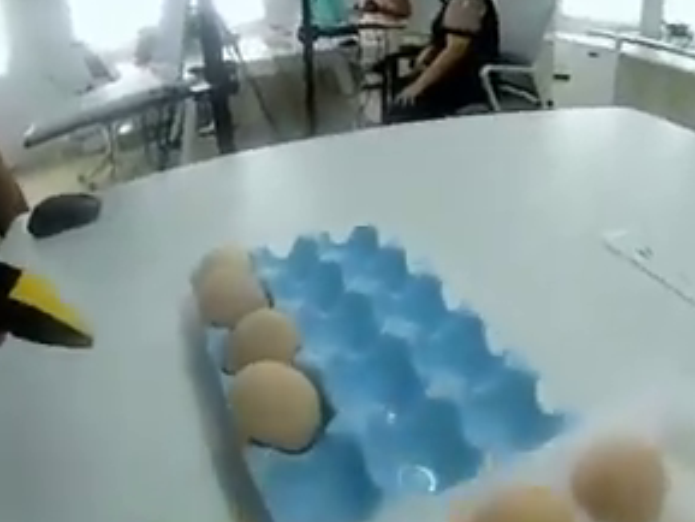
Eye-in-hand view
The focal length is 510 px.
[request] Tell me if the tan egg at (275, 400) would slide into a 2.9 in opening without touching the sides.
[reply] yes
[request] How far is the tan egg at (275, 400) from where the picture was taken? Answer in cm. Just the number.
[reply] 21.7
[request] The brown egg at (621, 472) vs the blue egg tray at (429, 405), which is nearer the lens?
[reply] brown egg
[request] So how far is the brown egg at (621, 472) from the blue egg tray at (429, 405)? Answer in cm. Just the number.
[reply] 9.5
